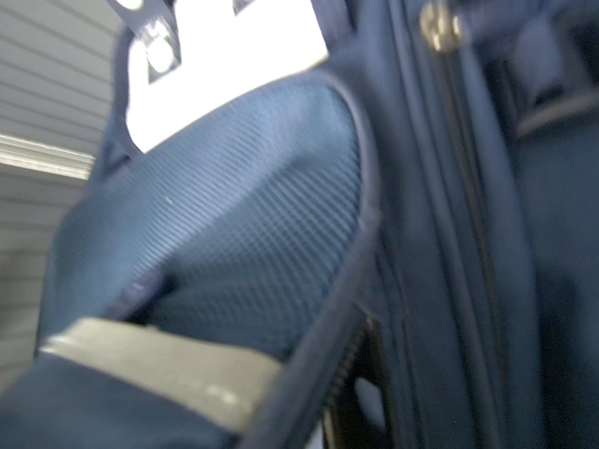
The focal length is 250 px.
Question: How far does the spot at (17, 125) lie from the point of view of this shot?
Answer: 59.6 centimetres

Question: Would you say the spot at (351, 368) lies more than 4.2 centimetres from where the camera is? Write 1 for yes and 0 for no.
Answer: 1

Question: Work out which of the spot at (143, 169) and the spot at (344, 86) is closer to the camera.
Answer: the spot at (344, 86)

